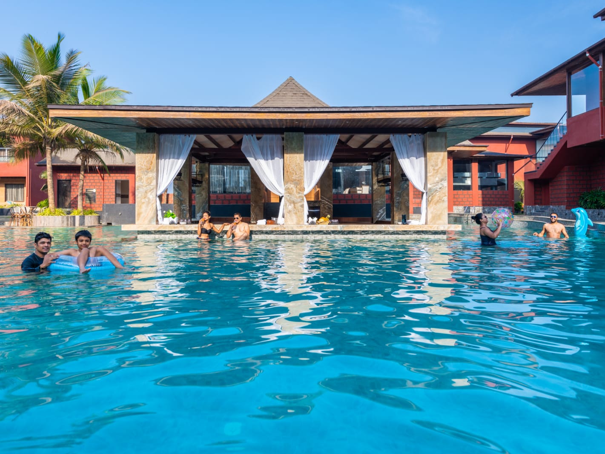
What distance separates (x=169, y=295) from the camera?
4968 millimetres

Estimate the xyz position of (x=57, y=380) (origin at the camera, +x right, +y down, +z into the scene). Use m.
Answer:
(-1.42, 0.88, 2.51)

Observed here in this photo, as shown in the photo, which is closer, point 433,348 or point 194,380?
point 194,380

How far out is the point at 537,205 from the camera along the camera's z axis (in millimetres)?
22660

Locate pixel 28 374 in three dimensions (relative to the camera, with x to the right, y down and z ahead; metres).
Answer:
(-1.63, 0.88, 2.58)

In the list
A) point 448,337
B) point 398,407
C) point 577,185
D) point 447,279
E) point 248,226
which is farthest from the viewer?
point 577,185

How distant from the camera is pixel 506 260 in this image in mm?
8009

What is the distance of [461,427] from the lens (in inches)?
78.9

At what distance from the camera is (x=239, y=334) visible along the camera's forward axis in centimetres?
339

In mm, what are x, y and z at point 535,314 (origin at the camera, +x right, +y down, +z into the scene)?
(2110, 796, 4024)

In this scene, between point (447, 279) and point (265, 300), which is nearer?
point (265, 300)

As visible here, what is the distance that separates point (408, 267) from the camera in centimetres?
722

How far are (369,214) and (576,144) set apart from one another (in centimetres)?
948

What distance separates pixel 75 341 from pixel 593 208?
2070 cm

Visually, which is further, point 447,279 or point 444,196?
point 444,196

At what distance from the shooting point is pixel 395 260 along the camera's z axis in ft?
26.5

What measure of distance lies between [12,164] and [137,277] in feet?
92.2

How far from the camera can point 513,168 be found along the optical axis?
28840mm

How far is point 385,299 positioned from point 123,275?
3.92m

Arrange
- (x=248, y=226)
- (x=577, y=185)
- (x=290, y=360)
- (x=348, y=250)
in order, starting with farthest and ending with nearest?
(x=577, y=185) > (x=248, y=226) > (x=348, y=250) > (x=290, y=360)

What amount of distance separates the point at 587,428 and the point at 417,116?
36.1 feet

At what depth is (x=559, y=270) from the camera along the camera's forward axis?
6.85 metres

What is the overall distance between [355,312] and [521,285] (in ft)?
8.64
